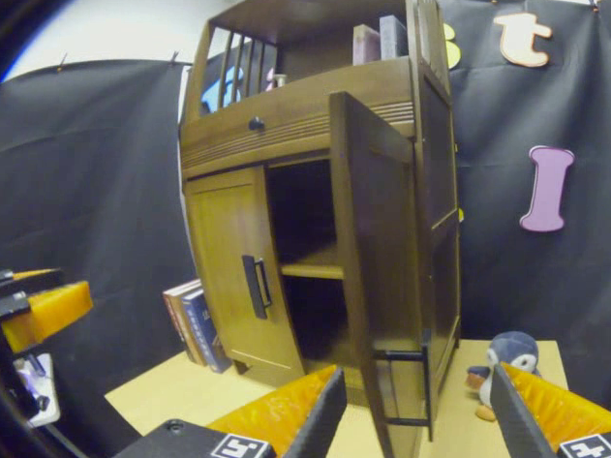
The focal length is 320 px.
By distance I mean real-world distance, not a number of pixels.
Prompt: Distance between point [253, 250] and point [378, 91] please
Roughly is fine.
Response: About 405 millimetres

Prompt: Distance between point [562, 176] and point [218, 281] please
Roughly is fine.
Response: About 1006 millimetres

Prompt: Distance between point [588, 74] and point [502, 73] please
Roughly is fine.
Response: About 307 millimetres

Prompt: Work out how far point [588, 74] is from the camera's viewpoint. Roughly is fine.
Response: About 559 millimetres

